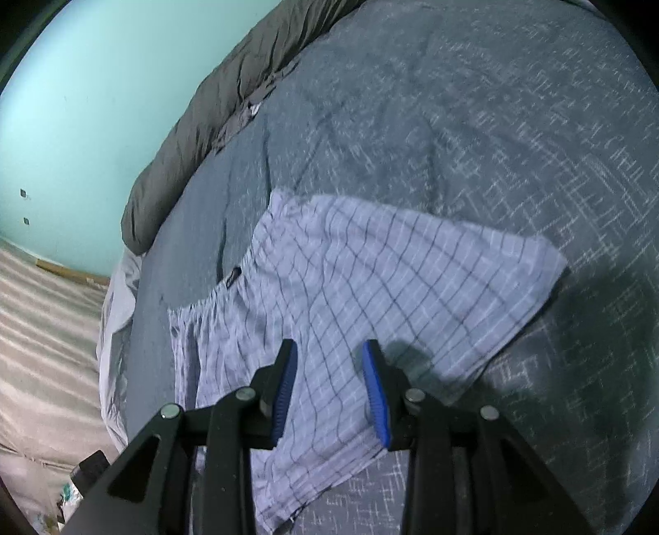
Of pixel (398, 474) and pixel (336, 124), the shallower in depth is pixel (398, 474).
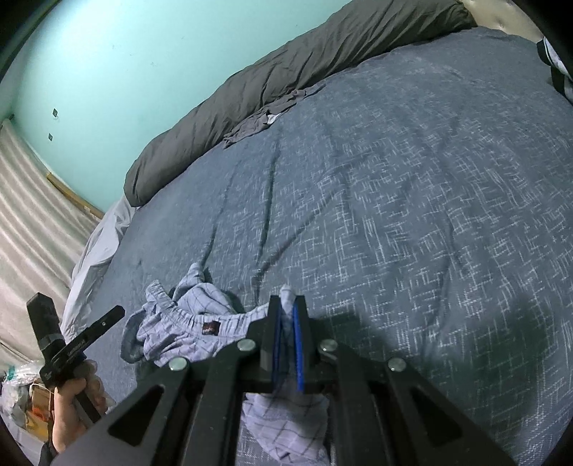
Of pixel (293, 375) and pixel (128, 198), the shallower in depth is pixel (293, 375).
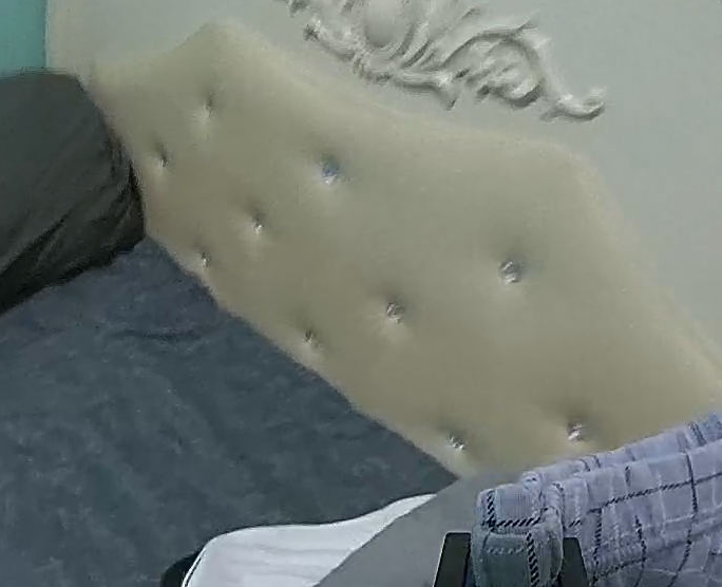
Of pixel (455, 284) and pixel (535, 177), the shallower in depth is pixel (535, 177).
